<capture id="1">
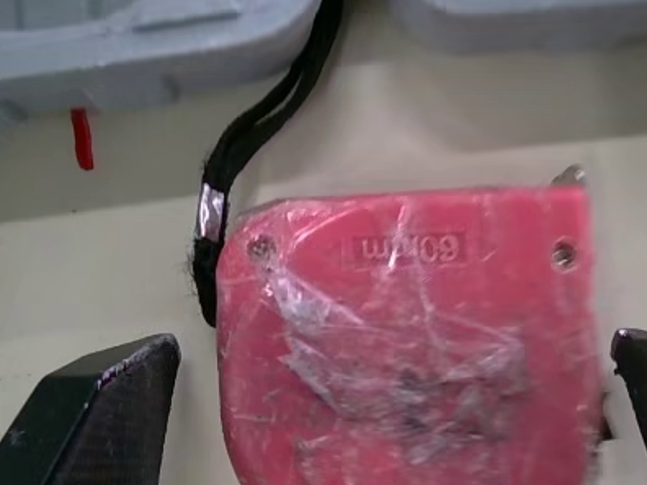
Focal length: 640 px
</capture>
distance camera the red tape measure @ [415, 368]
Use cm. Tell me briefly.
It's roughly 9.0cm from the lens.
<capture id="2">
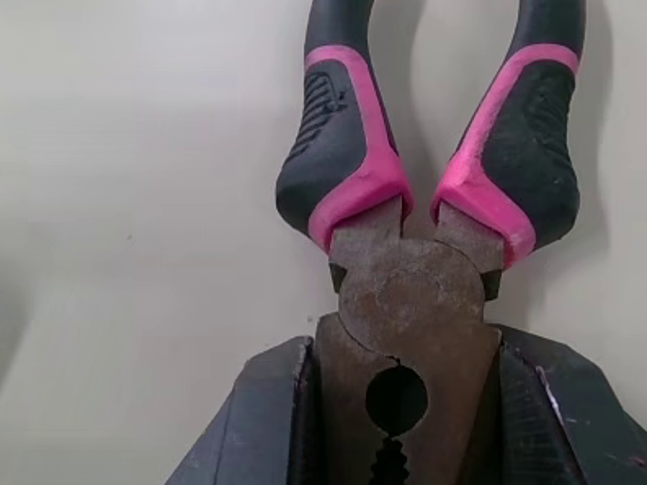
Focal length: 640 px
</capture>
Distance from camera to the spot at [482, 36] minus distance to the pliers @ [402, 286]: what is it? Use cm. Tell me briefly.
Depth difference is 5.9cm.
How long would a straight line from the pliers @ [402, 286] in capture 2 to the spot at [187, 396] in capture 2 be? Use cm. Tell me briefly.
About 4.1cm apart.
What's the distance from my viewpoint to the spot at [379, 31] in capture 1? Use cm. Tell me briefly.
Looks like 11.3cm.
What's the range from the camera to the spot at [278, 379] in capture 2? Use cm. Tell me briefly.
7.8cm or so.
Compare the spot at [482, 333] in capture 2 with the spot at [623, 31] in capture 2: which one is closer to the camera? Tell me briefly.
The spot at [482, 333] in capture 2 is closest.
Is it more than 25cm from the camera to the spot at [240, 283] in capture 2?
Nope
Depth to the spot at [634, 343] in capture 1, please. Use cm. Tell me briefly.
About 9.2cm from the camera.
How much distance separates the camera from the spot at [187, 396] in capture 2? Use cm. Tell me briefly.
The spot at [187, 396] in capture 2 sits about 10.3cm away.
